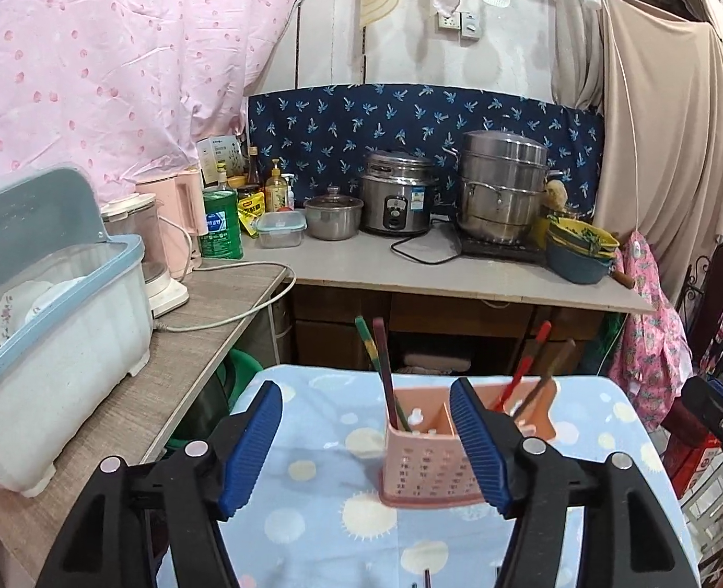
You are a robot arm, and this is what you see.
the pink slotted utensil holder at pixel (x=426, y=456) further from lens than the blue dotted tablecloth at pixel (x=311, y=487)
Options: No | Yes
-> No
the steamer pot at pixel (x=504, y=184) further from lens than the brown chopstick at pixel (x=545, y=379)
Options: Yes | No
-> Yes
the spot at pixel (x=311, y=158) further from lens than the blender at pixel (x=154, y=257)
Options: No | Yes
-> Yes
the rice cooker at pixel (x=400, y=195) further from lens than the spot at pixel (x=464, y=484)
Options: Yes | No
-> Yes
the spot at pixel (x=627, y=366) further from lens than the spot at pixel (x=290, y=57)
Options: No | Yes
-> No
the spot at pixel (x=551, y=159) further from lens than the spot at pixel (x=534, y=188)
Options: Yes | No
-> Yes
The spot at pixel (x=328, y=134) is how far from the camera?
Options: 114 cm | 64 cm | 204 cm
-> 114 cm
